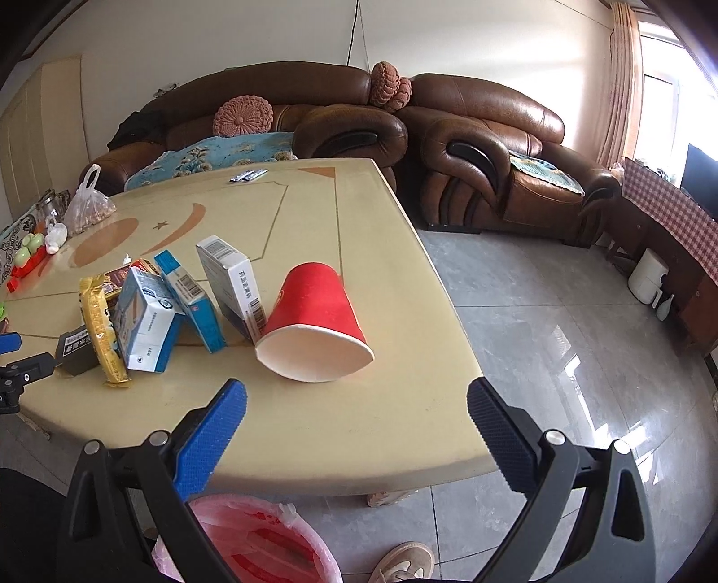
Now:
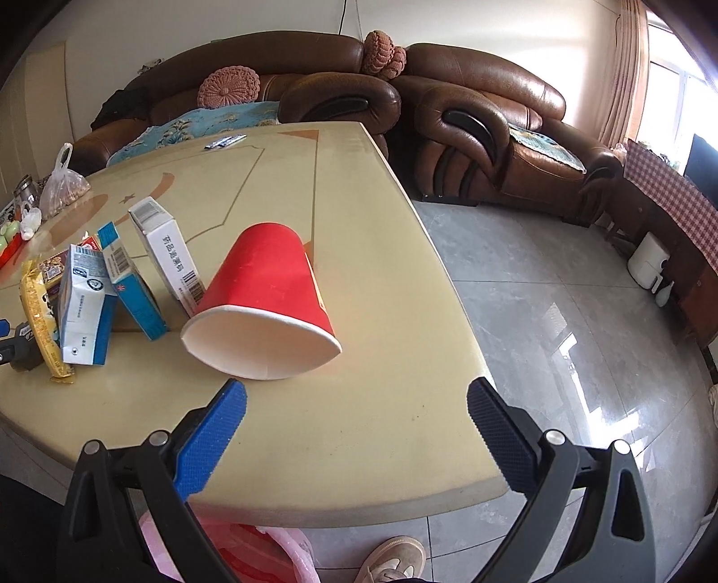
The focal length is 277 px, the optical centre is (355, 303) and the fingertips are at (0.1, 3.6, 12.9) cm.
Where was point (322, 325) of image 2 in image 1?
[362, 340]
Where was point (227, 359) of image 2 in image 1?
[287, 367]
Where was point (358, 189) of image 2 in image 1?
[374, 225]
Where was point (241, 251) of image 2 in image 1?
[299, 285]
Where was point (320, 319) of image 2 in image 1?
[360, 335]
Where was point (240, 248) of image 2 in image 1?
[296, 282]
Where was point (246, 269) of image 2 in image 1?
[306, 299]
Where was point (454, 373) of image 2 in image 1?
[458, 376]
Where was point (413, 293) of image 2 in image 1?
[423, 316]
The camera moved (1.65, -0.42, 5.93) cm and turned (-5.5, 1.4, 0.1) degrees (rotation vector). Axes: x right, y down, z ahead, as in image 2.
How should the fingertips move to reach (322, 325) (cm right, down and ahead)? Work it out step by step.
In image 1: (362, 340)
Lens distortion: small
With the camera's turn undone = (362, 340) rotated by (5.5, -1.4, -0.1) degrees = (355, 313)
Disparity in x = 355 - 322 = 33 px
Pixels from centre = 355 - 355 = 0 px
Depth = (focal length * move right - pixels from centre * move ahead) / disparity = (277 * 1.65 - 0 * 5.93) / 33 = (457.05 - 0) / 33 = 457.05 / 33 = 13.8 cm
Right of the camera = (x - centre x) * depth / focal length = (322 - 355) * 13.8 / 277 = -1.6 cm
Down from the camera = (y - centre y) * depth / focal length = (325 - 303) * 13.8 / 277 = 1.1 cm
Offset = (right, down, depth) - fingertips = (-1.6, 1.1, 13.8) - (0.1, 3.6, 12.9) = (-1.7, -2.5, 0.9) cm
Is that point where the fingertips would close? no
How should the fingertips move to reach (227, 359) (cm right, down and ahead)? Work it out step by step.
In image 1: (287, 367)
Lens distortion: too large to triangulate
Estimated depth ~ 14.0 cm
Right of the camera ~ -7.1 cm
Down from the camera ~ 3.1 cm
Offset = (right, down, depth) - fingertips = (-7.1, 3.1, 14.0) - (0.1, 3.6, 12.9) = (-7.2, -0.5, 1.1) cm
Is that point where the fingertips would close? no
